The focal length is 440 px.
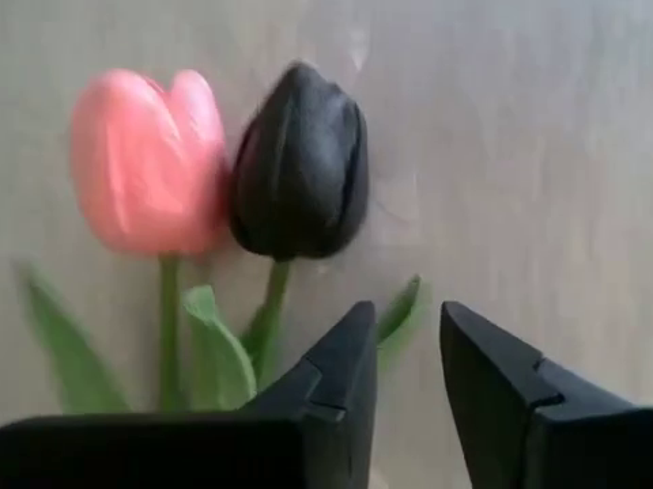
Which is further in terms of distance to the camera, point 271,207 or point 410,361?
point 410,361

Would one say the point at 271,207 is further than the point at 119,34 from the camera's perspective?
No

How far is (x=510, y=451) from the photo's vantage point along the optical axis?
0.06 metres

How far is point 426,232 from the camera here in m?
0.12

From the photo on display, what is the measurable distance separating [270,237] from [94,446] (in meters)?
0.07

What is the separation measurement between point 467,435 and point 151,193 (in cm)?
8.7

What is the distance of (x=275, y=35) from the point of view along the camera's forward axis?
134mm

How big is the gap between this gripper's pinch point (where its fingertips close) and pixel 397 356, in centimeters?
1.9

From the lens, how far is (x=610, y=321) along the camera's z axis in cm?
11.5

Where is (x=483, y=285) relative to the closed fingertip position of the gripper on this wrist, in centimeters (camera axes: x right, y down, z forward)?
(2.1, -0.7, 1.2)

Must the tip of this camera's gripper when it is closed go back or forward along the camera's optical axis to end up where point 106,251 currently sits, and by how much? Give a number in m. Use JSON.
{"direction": "forward", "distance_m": 0.026}

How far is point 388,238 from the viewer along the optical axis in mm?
124

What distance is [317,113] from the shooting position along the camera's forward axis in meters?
0.10

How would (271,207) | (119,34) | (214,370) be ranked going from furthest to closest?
(119,34) → (214,370) → (271,207)

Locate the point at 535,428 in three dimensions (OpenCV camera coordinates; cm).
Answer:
(2.8, 2.4, 5.5)

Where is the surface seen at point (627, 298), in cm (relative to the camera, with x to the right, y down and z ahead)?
(8.5, 1.5, 11.4)

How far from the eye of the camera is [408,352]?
120 mm

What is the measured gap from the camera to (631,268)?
0.378ft

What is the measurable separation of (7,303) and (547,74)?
0.17m

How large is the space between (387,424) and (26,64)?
5.92 inches

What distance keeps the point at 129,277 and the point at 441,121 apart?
0.10 metres

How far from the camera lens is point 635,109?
4.69 inches

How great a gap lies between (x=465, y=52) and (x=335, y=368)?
0.10 metres

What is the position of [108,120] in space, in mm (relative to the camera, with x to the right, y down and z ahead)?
(-49, -28, 106)

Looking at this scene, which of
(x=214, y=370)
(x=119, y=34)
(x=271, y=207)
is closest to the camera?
(x=271, y=207)

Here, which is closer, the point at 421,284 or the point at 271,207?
the point at 271,207

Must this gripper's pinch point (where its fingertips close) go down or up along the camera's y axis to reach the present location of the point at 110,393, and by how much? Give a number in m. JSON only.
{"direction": "down", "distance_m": 0.022}
